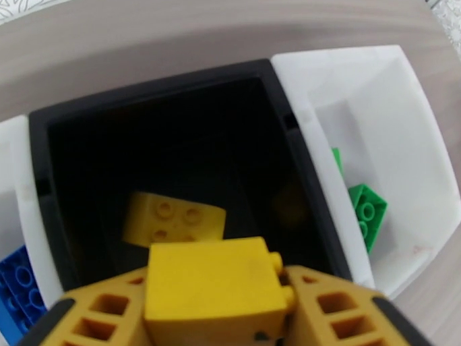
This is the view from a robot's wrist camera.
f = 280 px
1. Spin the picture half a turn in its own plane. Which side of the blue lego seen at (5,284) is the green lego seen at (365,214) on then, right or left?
left
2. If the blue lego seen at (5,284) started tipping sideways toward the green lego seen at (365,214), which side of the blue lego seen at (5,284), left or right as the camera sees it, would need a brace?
right
